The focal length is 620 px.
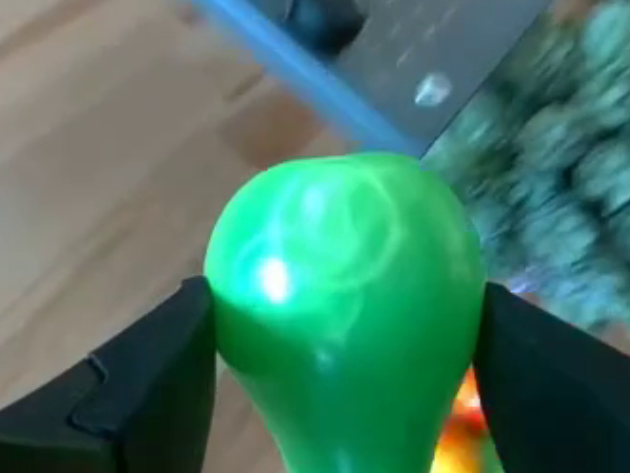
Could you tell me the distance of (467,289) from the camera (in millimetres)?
97

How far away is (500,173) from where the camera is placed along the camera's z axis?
0.229 meters

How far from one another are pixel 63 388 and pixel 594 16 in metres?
0.226

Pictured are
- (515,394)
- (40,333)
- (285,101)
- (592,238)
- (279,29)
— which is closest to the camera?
(515,394)

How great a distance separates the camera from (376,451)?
97 millimetres

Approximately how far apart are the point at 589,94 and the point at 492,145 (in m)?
0.037

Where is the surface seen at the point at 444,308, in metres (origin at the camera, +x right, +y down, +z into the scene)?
(0.019, 0.011, 0.093)

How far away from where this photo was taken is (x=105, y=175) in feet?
0.919

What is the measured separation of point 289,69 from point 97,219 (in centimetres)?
13.8

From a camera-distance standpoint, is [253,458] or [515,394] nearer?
[515,394]

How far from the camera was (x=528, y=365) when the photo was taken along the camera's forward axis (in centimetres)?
8.5

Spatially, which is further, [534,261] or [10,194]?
[10,194]

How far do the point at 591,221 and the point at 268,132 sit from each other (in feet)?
0.557

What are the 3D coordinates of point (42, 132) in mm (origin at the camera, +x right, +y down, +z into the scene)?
(-127, -49, 278)

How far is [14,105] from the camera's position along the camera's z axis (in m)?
0.279

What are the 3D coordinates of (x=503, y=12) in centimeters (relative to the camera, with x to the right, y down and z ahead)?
(6.5, -7.8, 21.3)

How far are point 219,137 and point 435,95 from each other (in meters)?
0.156

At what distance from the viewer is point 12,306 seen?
242mm

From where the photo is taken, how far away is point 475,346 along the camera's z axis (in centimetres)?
10.2

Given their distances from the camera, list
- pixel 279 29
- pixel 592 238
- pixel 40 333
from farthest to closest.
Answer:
pixel 40 333
pixel 592 238
pixel 279 29

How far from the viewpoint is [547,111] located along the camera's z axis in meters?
0.219
